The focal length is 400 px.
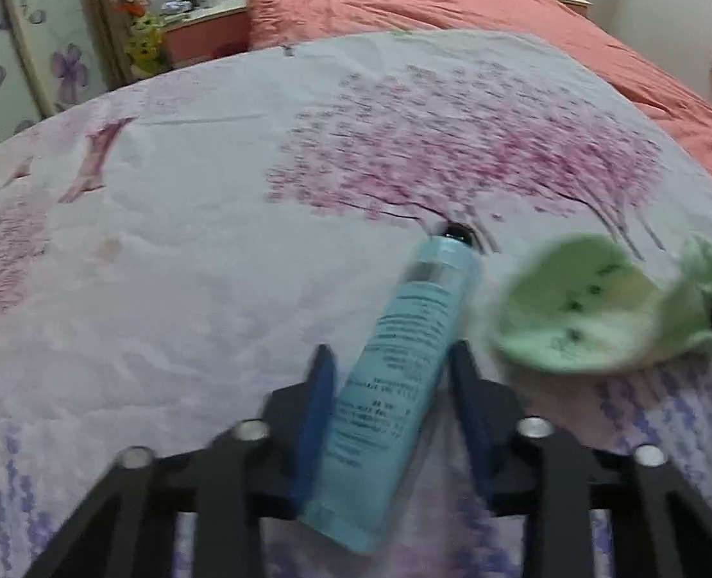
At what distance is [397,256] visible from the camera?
0.161m

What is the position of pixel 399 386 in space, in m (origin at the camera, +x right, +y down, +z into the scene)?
(0.012, 0.028, 0.109)

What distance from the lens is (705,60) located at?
141.3 centimetres

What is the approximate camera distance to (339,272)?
0.158m

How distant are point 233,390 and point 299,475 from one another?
0.064 m

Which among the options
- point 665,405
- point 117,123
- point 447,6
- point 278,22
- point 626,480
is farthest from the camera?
point 447,6

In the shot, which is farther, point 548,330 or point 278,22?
point 278,22

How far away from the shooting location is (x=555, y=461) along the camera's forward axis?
6.5 cm

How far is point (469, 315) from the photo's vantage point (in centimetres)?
14.4

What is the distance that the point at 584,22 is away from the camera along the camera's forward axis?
1.188m

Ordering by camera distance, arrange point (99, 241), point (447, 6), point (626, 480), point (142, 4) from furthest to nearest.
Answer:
point (142, 4), point (447, 6), point (99, 241), point (626, 480)

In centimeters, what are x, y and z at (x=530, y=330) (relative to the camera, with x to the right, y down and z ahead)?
(6.1, 1.5, 13.0)

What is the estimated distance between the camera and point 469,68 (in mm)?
271

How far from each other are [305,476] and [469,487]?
59 millimetres

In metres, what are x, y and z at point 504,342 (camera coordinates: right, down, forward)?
(0.051, 0.019, 0.128)

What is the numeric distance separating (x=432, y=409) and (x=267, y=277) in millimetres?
82

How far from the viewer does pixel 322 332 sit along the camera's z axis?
0.143 meters

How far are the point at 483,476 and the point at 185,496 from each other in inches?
2.49

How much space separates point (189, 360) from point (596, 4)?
324.1cm

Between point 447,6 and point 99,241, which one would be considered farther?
point 447,6

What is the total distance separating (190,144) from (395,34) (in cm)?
22.9

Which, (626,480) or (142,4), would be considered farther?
(142,4)

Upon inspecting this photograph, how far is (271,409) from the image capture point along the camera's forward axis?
3.60 inches
